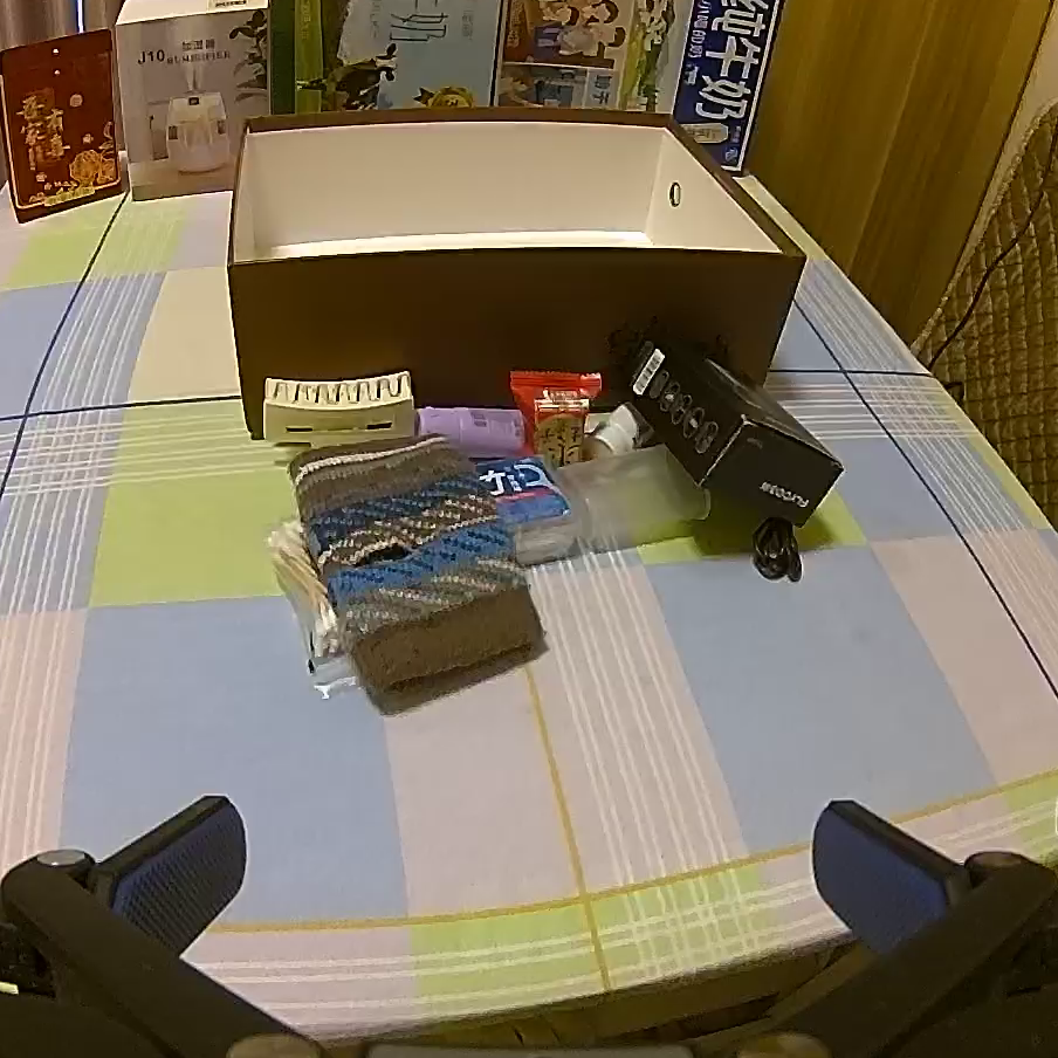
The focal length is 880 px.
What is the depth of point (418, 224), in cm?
66.3
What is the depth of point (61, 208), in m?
0.667
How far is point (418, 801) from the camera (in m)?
0.358
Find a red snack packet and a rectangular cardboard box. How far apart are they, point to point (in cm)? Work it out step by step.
Red snack packet: pixel (555, 399), depth: about 47.1 cm
Rectangular cardboard box: pixel (191, 50), depth: about 59.2 cm
Difference across the image: about 46.3 cm
Depth difference = 59.2 - 47.1 = 12.1 cm
Straight-line distance = sqrt(difference across the image^2 + depth difference^2) = sqrt(46.3^2 + 12.1^2) = 47.9 cm
